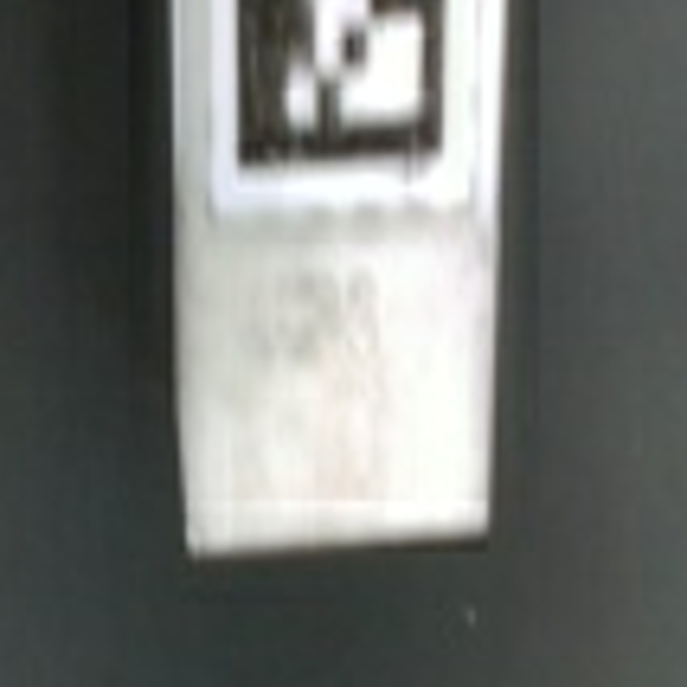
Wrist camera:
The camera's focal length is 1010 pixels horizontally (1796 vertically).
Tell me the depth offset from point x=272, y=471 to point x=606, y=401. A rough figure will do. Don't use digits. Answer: Four centimetres.
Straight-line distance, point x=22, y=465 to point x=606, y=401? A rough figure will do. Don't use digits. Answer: Eight centimetres.
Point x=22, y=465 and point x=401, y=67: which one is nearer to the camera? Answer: Point x=401, y=67.
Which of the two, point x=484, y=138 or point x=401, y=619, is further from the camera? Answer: Point x=401, y=619.
